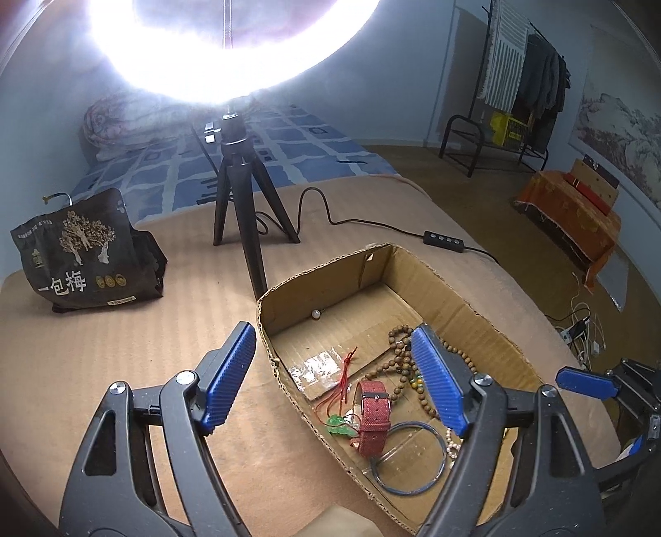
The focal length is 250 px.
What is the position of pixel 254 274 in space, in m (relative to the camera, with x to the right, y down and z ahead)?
(-0.085, 0.016, 0.270)

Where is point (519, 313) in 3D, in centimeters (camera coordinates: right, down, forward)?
(27.4, 7.8, 29.2)

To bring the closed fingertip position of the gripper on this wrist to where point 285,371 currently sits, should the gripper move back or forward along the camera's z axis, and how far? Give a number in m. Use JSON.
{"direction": "forward", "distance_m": 0.067}

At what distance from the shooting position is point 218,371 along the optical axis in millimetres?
76

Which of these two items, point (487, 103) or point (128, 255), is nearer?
point (128, 255)

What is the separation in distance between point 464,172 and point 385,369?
1767mm

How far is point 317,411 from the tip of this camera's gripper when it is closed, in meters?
0.114

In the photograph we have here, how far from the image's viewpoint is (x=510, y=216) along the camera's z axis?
3.940 ft

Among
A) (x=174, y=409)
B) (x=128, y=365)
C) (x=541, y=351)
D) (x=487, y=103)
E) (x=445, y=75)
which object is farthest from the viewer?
(x=445, y=75)

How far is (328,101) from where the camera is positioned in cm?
136.5

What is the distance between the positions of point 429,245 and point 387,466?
314 mm

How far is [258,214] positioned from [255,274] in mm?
160

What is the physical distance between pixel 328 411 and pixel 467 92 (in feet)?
7.837

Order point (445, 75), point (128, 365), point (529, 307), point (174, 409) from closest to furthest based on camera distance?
1. point (174, 409)
2. point (128, 365)
3. point (529, 307)
4. point (445, 75)

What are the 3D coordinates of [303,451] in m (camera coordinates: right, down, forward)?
(-0.024, 0.159, 0.168)

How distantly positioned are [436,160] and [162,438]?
6.477ft

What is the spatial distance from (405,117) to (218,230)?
1.807 m

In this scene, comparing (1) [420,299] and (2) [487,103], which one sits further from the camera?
(2) [487,103]

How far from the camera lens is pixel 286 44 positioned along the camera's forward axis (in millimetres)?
150

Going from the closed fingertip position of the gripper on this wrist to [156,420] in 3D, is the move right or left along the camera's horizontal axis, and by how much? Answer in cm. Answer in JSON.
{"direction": "left", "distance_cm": 5.6}

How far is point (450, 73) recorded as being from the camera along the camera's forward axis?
142.8 centimetres

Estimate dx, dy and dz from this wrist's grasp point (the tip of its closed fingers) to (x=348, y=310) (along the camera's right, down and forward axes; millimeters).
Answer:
(19, 20, 141)

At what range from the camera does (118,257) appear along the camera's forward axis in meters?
0.208

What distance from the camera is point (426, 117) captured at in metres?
1.678

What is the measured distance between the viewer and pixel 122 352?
199mm

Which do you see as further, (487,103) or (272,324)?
(487,103)

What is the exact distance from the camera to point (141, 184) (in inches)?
18.96
